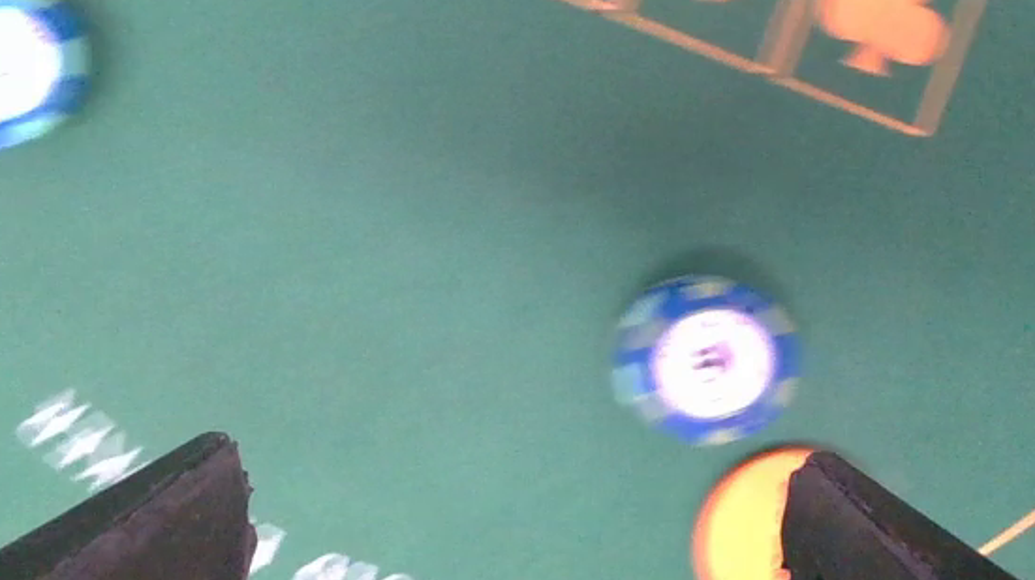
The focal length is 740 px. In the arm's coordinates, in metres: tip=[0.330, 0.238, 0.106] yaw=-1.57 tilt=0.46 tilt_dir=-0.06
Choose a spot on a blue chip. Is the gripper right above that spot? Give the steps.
Blue chip: pixel (707, 348)
Going straight down, the gripper lands at: (514, 359)
Offset right in the image ≈ 0.047 m
Offset up in the image ≈ 0.005 m
Image right, in the arm's axes = (cos(yaw), sin(yaw)) = (cos(-1.57), sin(-1.57)) = (0.001, -1.000)
Image up, in the arm's axes = (-sin(yaw), cos(yaw)) = (1.000, 0.001)
Move = offset right · image right + offset up · image up = 0.047 · (0.001, -1.000) + 0.005 · (1.000, 0.001) = (0.005, -0.047) m
Target = tip + move = (0.330, 0.238) + (0.005, -0.047) = (0.335, 0.191) m
Length of the move = √(0.005² + (-0.047)²) = 0.047 m
Lined up (within 0.02 m)? 0.047 ≥ 0.02, so no
